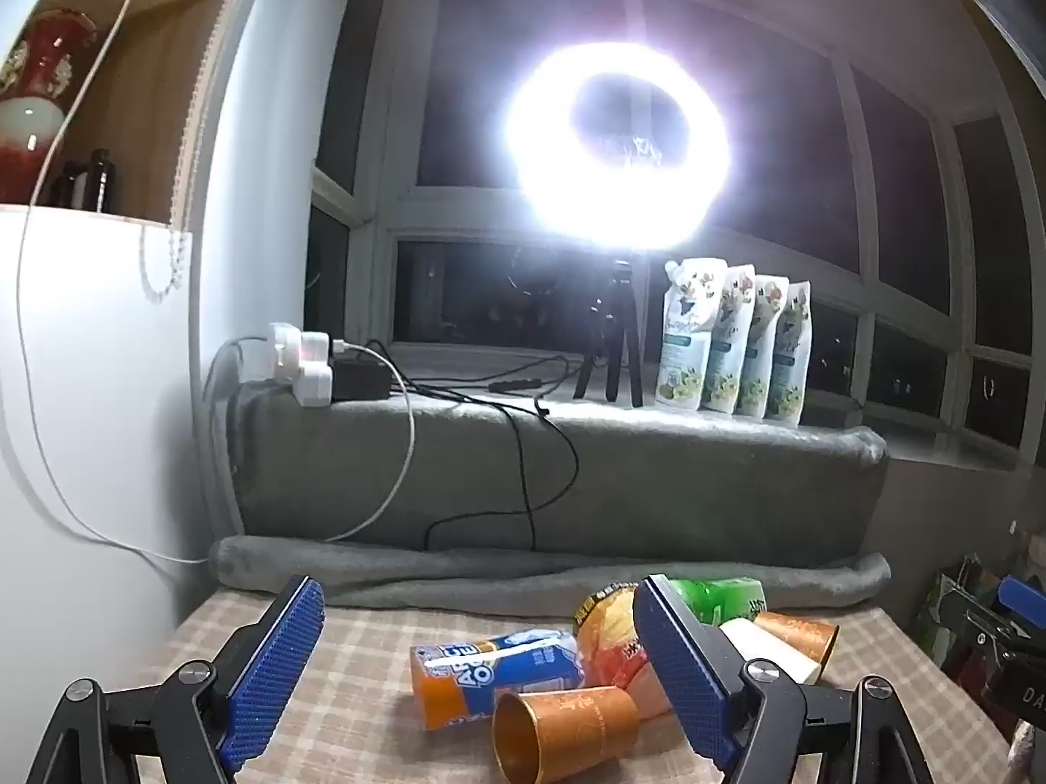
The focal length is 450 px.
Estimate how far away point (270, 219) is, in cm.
52.8
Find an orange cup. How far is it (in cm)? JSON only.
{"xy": [553, 734], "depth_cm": 22.3}
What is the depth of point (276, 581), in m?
0.415
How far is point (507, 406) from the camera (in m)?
0.438
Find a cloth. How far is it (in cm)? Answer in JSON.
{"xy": [371, 577], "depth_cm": 42.7}
